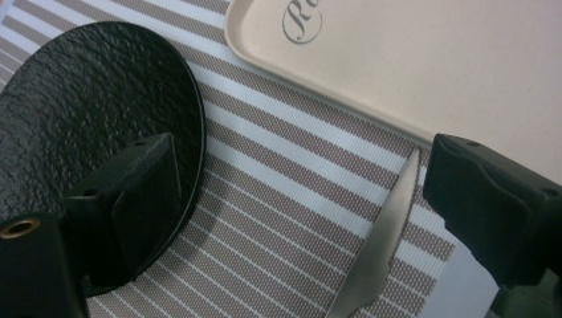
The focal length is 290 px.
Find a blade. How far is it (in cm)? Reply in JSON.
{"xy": [363, 282], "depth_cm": 17.0}
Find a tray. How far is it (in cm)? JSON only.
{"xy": [442, 65], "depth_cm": 17.8}
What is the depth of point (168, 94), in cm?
20.7
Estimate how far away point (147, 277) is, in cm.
20.6
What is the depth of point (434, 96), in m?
0.176
